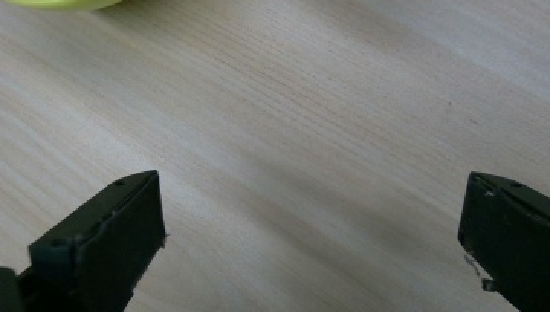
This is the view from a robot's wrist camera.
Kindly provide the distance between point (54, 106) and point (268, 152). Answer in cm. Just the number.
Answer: 9.6
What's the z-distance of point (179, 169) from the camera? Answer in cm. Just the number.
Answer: 13.5
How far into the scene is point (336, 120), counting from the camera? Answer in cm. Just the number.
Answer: 12.4
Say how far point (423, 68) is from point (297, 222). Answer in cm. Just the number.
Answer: 7.3
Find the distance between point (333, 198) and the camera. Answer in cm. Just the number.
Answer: 12.4
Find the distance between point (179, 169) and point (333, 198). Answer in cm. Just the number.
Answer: 6.2
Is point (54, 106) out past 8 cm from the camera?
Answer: yes
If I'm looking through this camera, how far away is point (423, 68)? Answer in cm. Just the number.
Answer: 11.9
